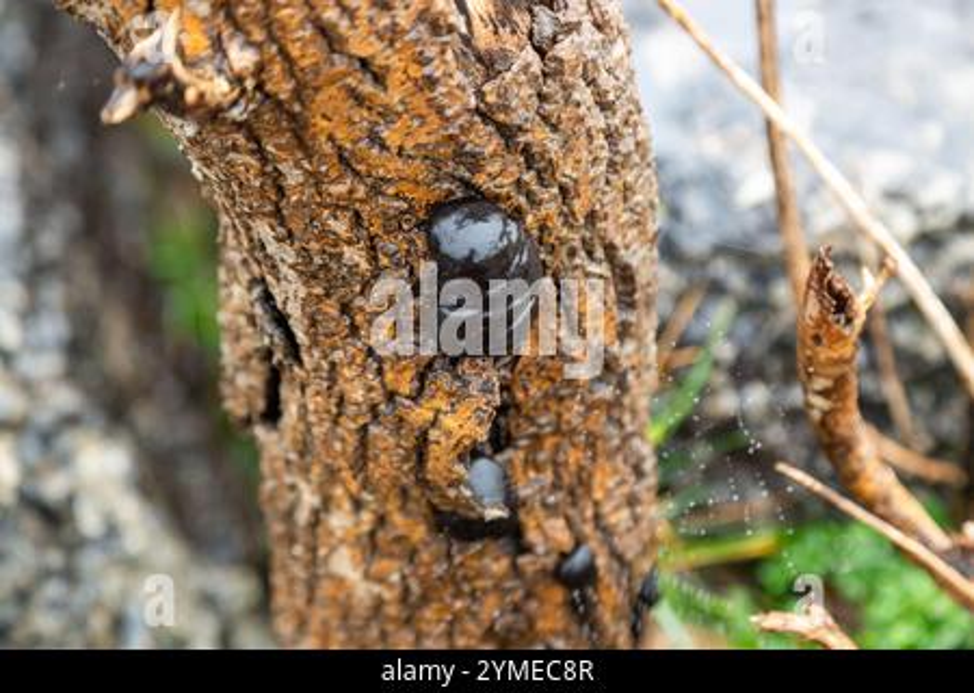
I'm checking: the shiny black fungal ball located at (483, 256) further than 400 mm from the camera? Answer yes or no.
No.

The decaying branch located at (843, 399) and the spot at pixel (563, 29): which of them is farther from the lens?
The decaying branch located at (843, 399).

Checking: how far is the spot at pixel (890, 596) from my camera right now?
Approximately 43.5 cm.

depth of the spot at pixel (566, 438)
Approximately 33.3 cm.

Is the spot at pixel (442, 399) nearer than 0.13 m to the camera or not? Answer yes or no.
No.

